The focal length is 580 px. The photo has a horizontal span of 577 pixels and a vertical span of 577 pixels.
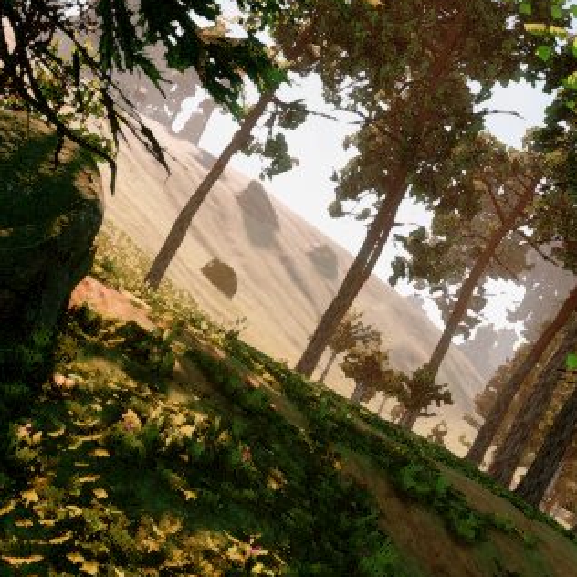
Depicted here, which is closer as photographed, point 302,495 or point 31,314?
point 31,314

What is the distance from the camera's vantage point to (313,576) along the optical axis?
618cm

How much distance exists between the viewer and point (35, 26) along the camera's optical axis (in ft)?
38.9

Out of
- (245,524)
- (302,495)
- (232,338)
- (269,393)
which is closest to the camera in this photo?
(245,524)

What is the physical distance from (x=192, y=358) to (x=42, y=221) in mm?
3549

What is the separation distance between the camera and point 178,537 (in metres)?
5.52

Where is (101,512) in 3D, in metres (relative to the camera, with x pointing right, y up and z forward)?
(-1.82, -2.20, 5.28)

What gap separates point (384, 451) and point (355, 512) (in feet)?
13.7

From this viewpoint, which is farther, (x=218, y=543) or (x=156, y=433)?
(x=156, y=433)

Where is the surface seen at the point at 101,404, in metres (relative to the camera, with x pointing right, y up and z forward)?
(-2.30, -1.44, 6.78)

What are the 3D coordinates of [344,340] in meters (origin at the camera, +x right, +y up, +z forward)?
(4.47, -4.90, 53.19)

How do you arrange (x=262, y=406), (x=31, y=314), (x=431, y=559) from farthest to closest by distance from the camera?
(x=431, y=559) → (x=262, y=406) → (x=31, y=314)

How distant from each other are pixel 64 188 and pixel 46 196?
314mm

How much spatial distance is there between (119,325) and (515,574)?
8.99 metres

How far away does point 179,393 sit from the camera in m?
8.00

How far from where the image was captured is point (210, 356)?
10432 millimetres

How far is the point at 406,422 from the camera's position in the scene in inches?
1675

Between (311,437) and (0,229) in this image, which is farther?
(311,437)

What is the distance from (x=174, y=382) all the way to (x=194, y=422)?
1.46m

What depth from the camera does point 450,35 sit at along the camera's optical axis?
3243 centimetres

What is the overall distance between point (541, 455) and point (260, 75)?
58.0 feet

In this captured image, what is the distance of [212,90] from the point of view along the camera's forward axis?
4.31 m

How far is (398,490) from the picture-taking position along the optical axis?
11.2 metres
